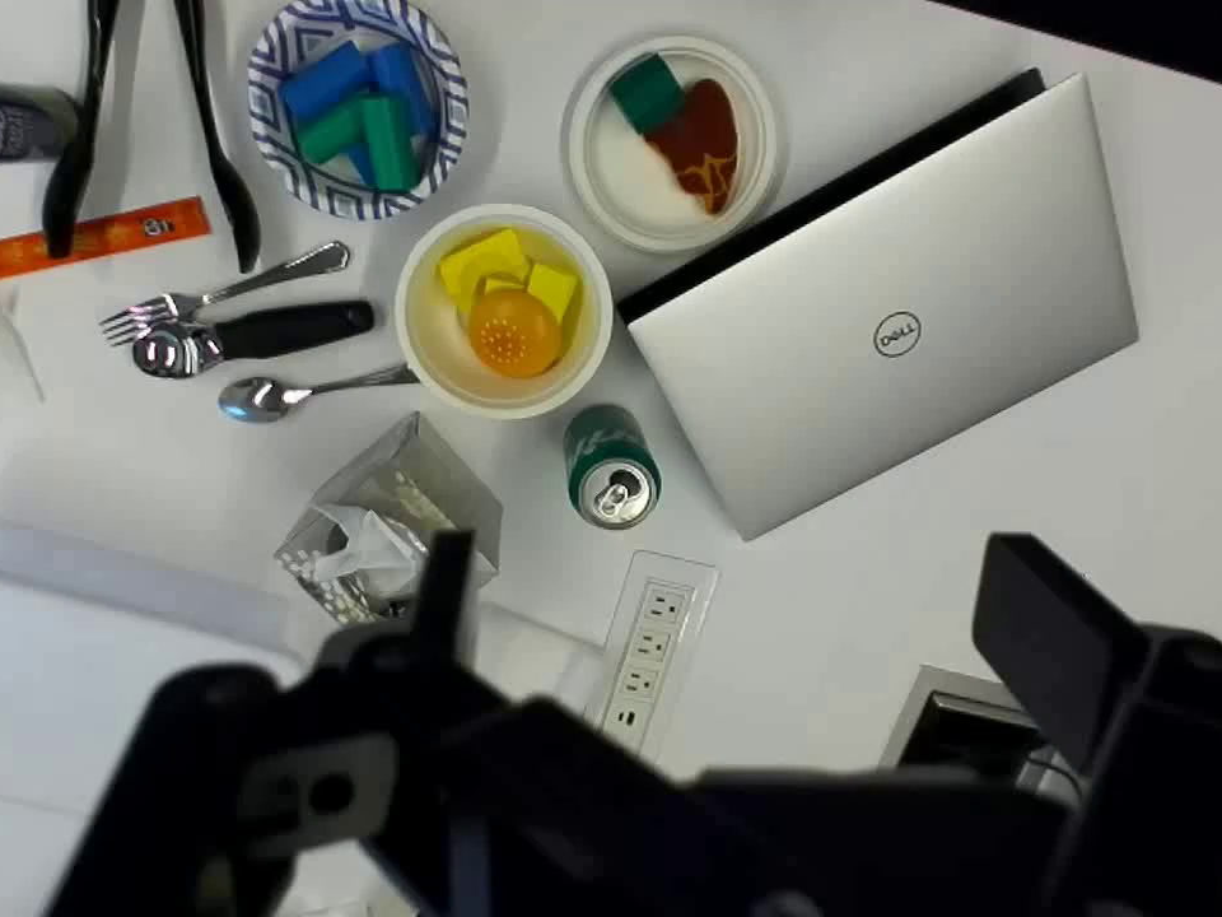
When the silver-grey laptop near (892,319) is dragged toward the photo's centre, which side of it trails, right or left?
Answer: right
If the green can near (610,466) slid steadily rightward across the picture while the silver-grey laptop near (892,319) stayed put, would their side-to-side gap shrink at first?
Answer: yes
